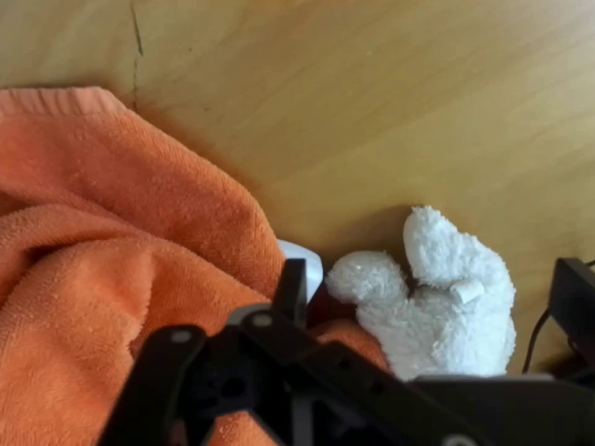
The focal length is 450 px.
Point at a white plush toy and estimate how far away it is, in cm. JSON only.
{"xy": [442, 329], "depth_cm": 24.5}
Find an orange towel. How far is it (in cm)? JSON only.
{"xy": [109, 242], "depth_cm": 22.4}
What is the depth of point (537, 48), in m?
0.228
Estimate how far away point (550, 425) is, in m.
0.083
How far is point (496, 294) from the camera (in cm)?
26.0
